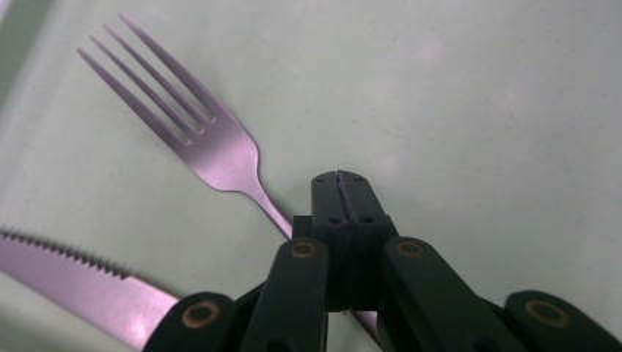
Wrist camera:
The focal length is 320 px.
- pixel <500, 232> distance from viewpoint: 0.109 m.
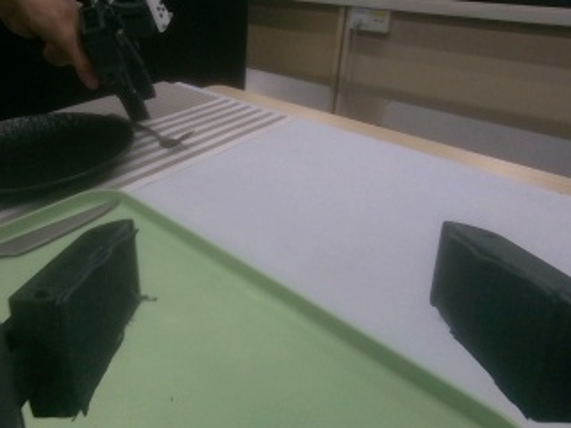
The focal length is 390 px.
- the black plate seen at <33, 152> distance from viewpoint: 0.421 m.
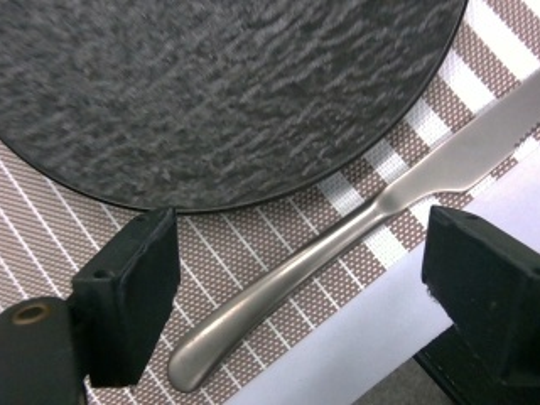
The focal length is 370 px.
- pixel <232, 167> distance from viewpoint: 0.135 m.
